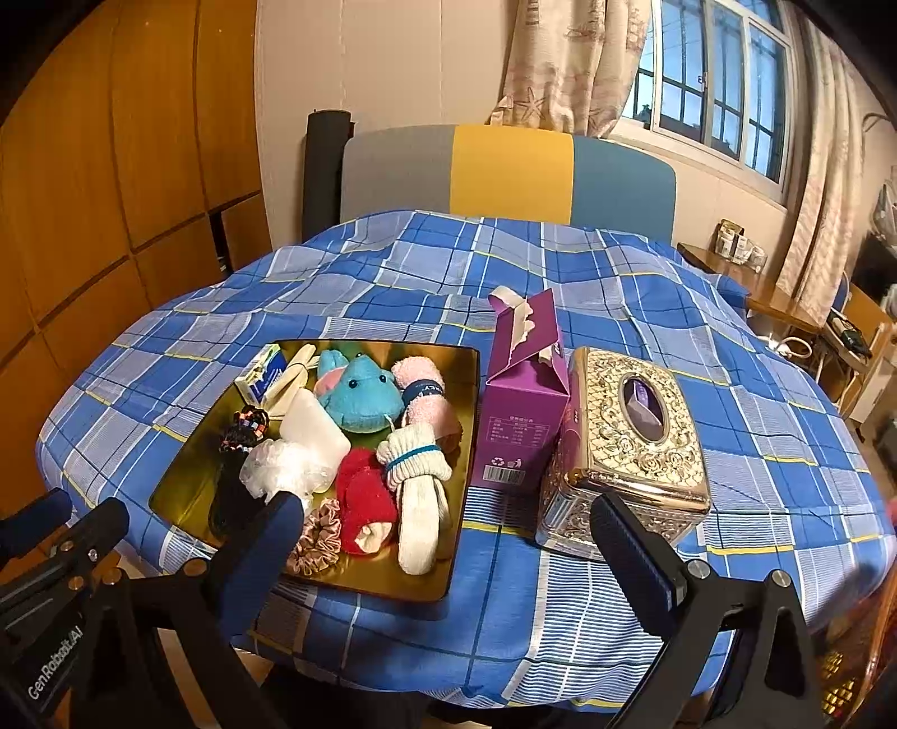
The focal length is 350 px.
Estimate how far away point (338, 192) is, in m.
1.055
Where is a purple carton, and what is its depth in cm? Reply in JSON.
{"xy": [525, 398], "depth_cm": 23.0}
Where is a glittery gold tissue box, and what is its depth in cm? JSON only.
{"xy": [627, 439], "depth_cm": 21.1}
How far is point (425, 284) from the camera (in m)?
0.667
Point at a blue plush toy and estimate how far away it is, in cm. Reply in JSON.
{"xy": [365, 396], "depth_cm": 31.4}
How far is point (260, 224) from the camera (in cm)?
125.0
